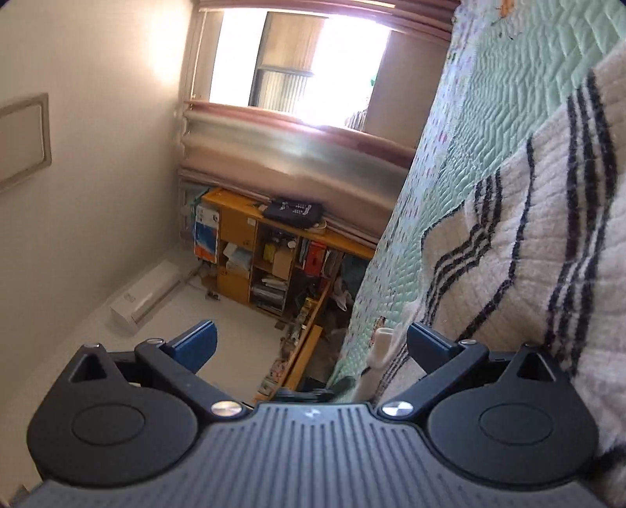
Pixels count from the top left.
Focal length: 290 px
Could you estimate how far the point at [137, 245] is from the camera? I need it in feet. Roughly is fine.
about 8 ft

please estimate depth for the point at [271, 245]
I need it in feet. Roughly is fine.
about 8 ft

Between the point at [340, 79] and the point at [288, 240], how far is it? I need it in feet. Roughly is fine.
about 5 ft

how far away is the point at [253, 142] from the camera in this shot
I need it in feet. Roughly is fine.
about 7 ft

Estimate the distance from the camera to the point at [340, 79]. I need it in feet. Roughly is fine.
about 7 ft

